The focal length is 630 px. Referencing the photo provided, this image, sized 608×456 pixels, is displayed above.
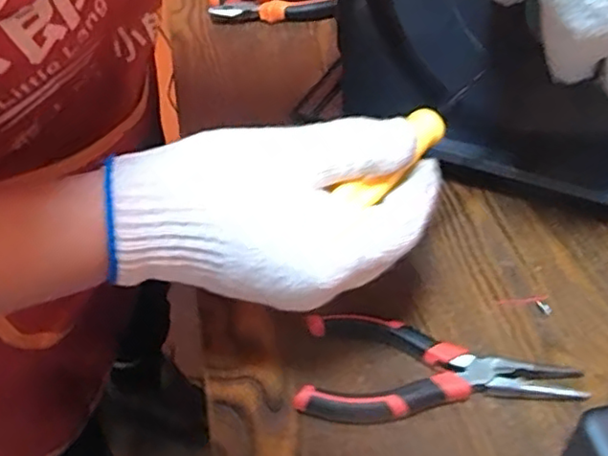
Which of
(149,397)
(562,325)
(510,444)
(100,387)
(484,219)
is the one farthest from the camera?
(149,397)

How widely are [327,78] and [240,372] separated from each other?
247 mm

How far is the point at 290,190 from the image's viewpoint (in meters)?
0.273

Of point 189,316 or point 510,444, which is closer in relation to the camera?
point 510,444

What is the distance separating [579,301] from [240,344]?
213mm

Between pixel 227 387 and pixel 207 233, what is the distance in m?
0.135

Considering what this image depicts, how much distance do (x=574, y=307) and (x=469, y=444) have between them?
117mm

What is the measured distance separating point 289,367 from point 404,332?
2.79 inches

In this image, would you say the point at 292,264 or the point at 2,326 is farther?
the point at 2,326

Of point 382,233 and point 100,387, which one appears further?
point 100,387

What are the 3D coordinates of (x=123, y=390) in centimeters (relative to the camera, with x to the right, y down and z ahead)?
(-29.0, 26.0, 100.6)

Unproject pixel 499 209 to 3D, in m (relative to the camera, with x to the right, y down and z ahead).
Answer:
(0.142, -0.014, 0.455)

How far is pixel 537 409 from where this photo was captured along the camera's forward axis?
1.125 feet

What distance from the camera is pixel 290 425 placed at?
34.6 centimetres

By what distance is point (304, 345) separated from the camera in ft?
1.263

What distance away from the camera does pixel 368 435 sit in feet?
1.123

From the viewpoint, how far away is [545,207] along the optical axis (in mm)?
451

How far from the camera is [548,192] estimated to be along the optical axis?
1.425 ft

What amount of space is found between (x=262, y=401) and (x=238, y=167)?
15.1 cm

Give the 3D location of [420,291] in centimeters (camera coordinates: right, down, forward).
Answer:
(7.6, 4.2, 40.9)

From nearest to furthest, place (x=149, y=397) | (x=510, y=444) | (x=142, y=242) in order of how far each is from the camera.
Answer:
(x=142, y=242) → (x=510, y=444) → (x=149, y=397)

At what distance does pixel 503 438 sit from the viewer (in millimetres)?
335

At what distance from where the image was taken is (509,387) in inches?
13.69
